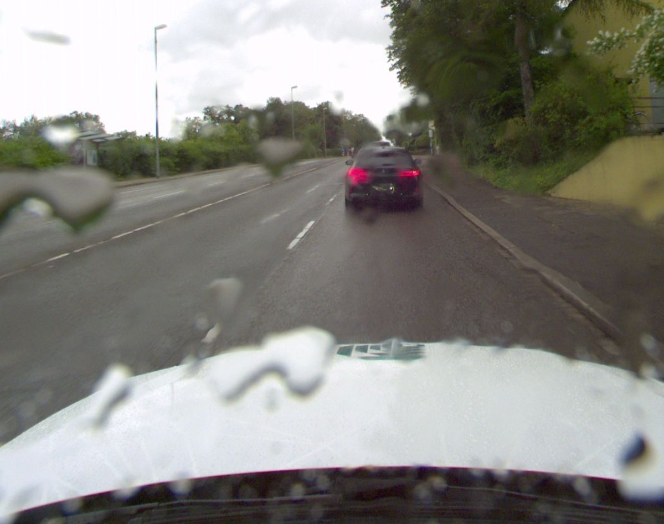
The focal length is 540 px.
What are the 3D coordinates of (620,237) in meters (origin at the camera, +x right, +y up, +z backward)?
(4.08, 0.34, -7.41)

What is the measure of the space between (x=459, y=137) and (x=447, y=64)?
221 inches

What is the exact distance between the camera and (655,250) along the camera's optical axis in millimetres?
6494

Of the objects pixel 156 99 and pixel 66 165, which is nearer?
pixel 66 165

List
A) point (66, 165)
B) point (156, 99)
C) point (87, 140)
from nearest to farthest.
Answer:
point (66, 165)
point (87, 140)
point (156, 99)

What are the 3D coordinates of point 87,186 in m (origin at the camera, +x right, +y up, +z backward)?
(-13.13, 4.19, -29.94)

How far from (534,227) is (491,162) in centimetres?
1070

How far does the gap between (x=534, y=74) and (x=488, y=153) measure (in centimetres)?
332

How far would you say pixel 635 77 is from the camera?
774cm

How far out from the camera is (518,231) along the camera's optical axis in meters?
8.81

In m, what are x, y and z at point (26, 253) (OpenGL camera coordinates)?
(-4.74, 0.21, -8.97)

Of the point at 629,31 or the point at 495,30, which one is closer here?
the point at 629,31

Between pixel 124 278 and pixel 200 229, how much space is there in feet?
12.6

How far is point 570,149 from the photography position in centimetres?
1565

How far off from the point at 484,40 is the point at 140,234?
14024 millimetres

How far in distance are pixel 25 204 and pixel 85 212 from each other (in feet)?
20.5

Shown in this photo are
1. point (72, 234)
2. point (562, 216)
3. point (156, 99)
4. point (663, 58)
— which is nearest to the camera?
point (663, 58)

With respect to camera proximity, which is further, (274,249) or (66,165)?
(66,165)

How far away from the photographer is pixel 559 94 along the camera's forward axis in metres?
14.5

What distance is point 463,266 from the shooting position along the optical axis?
669cm

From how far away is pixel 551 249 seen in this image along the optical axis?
7161 millimetres

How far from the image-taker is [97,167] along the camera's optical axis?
32.8 metres

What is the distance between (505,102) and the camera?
17.6m
